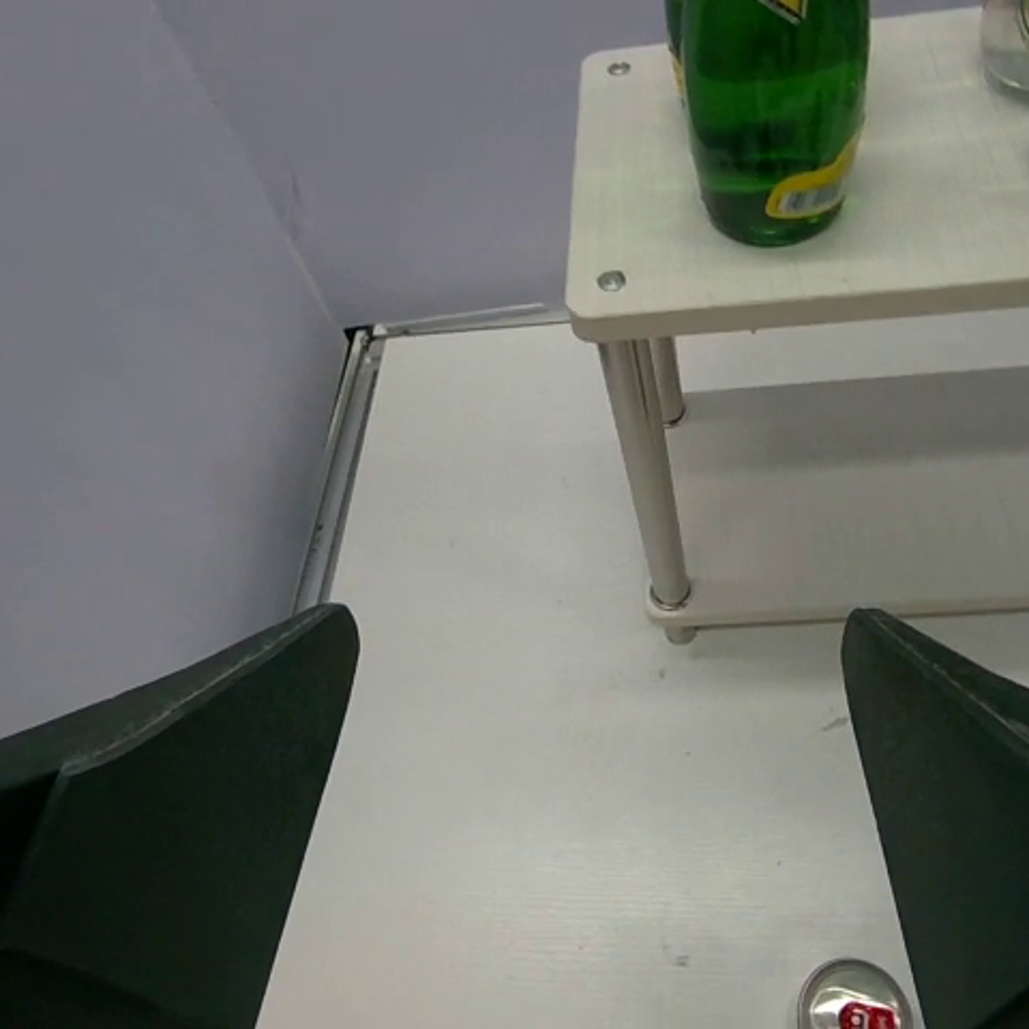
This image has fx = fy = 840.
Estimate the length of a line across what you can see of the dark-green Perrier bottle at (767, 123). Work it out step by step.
Physical span ≈ 6.3 cm
Endpoints: (689, 123), (860, 123)
Apparent span = 860 − 689 = 171 px
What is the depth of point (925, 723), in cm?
10.9
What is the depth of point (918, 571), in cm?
57.0
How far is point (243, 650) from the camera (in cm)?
11.9
